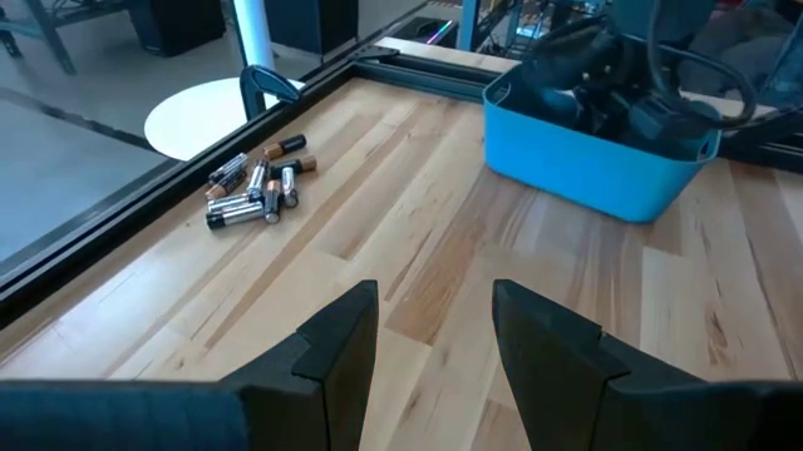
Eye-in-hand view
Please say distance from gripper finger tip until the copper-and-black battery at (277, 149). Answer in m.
0.379m.
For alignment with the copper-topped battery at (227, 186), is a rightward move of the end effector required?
No.
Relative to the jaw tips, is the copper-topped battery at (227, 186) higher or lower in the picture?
Higher.
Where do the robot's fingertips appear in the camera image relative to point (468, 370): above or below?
Above.
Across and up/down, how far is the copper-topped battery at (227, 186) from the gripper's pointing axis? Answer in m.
0.183m to the left; 0.040m down.
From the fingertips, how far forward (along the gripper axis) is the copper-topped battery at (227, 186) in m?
0.287m.
